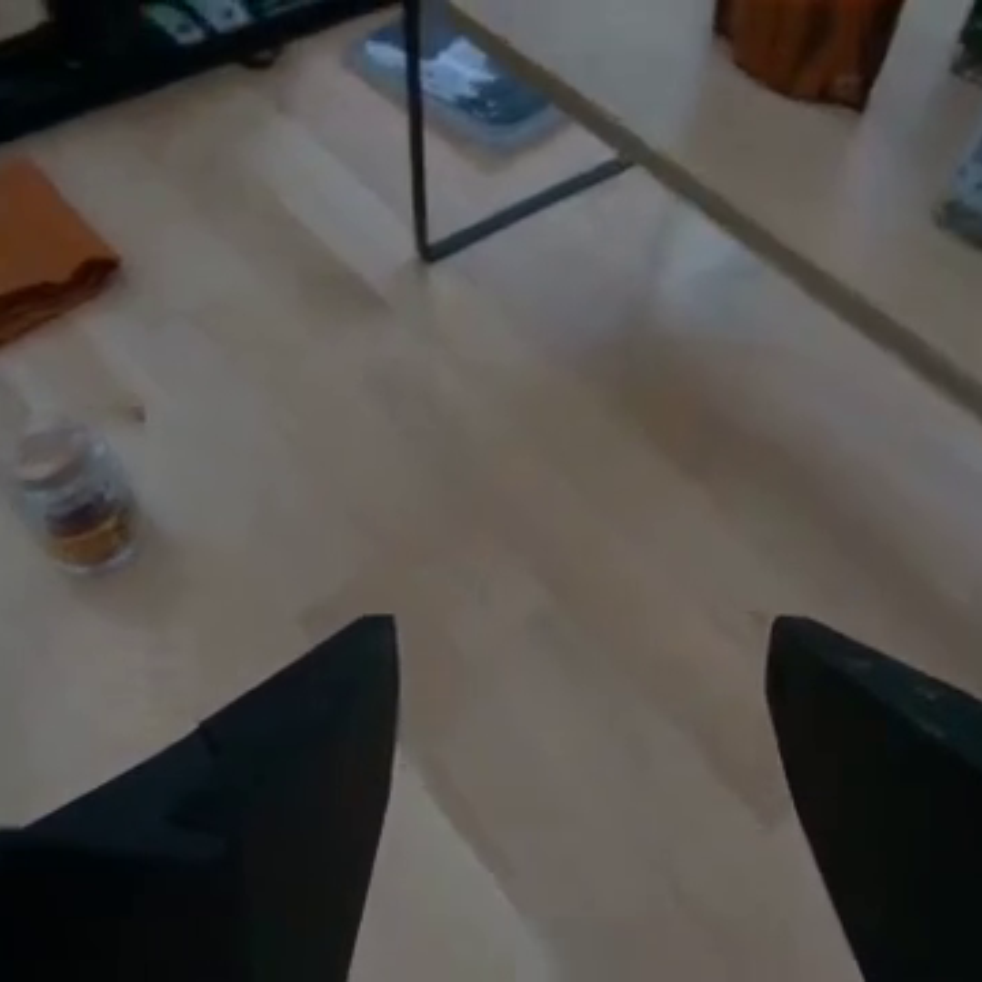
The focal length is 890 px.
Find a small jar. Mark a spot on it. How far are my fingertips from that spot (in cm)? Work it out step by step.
Where the fingertips would meet: pixel (588, 646), depth: about 10.9 cm
Small jar: pixel (66, 475), depth: about 32.2 cm
Forward = object depth - fingertip depth = 32.2 - 10.9 = 21.3 cm
Right of the fingertips: about -17.0 cm
Down from the fingertips: about -2.6 cm
Straight-line distance = sqrt(forward^2 + right^2 + down^2) = sqrt(21.3^2 + (-17.0)^2 + (-2.6)^2) = 27.4 cm
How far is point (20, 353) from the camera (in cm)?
42.9
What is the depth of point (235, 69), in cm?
57.4
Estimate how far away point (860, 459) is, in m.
0.408
